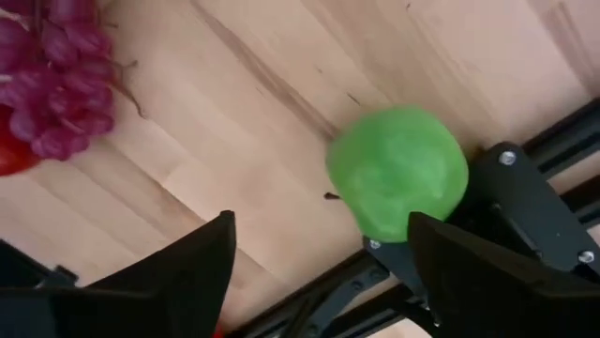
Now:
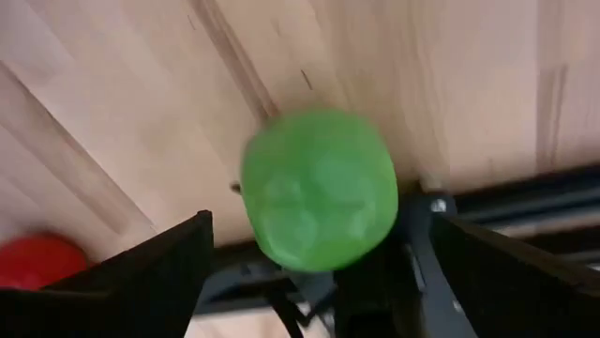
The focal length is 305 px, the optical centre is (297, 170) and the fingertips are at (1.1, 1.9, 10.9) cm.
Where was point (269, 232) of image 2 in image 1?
[369, 212]
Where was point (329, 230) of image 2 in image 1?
[412, 196]
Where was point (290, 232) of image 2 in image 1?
[383, 207]
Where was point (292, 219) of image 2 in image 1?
[382, 196]
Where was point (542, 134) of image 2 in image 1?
[573, 61]
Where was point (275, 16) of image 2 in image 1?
[315, 62]
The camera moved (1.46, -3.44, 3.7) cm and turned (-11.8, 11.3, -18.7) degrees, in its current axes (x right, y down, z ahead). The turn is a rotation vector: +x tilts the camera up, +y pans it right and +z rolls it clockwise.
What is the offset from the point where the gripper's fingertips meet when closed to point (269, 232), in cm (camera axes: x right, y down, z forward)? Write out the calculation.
Match in image 1: (369, 212)
Lens distortion: small
Without the rotation = (369, 212) rotated by (11.8, -11.3, 18.7) degrees = (301, 160)
Disparity in y = 160 − 232 = -72 px
Pixels from centre = 160 − 170 = -10 px
Depth = (focal length × move down − pixels from centre × move ahead) / disparity = (305 × (-3.44) − (-10) × 3.7) / (-72) = (-1049.2 − (-37)) / (-72) = -1012.2 / (-72) = 14.1 cm
Right of the camera = (x − centre x) × depth / focal length = (269 − 297) × 14.1 / 305 = -1.3 cm
Down from the camera = (y − centre y) × depth / focal length = (232 − 170) × 14.1 / 305 = 2.9 cm
Offset = (right, down, depth) − fingertips = (-1.3, 2.9, 14.1) − (1.1, 1.9, 10.9) = (-2.4, 1.0, 3.2) cm
Is that point where the fingertips would close? no
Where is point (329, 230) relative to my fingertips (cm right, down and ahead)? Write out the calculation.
Match in image 1: (412, 196)
Lens distortion: small
Without the rotation = (412, 196) rotated by (11.8, -11.3, 18.7) degrees = (344, 158)
Disparity in y = 158 − 230 = -72 px
Pixels from centre = 158 − 170 = -12 px
Depth = (focal length × move down − pixels from centre × move ahead) / disparity = (305 × (-3.44) − (-12) × 3.7) / (-72) = (-1049.2 − (-44.4)) / (-72) = -1004.8 / (-72) = 14.0 cm
Right of the camera = (x − centre x) × depth / focal length = (329 − 297) × 14.0 / 305 = 1.5 cm
Down from the camera = (y − centre y) × depth / focal length = (230 − 170) × 14.0 / 305 = 2.8 cm
Offset = (right, down, depth) − fingertips = (1.5, 2.8, 14.0) − (1.1, 1.9, 10.9) = (0.4, 0.9, 3.1) cm
Is that point where the fingertips would close? no
